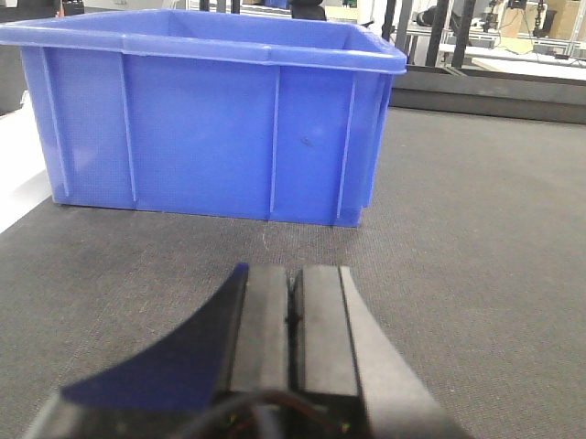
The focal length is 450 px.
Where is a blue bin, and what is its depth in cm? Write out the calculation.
Location: (211, 136)
Edge pixels: (31, 100), (382, 127)
Apparent size = √((382 − 31)² + (127 − 100)²) = 352 px
Physical size ≈ 32.1 cm
Distance from the camera = focal length × physical size / apparent size = 450 × 32.1 / 352 = 41.0 cm
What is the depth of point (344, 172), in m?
0.436
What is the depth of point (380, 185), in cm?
59.1
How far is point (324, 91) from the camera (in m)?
0.400
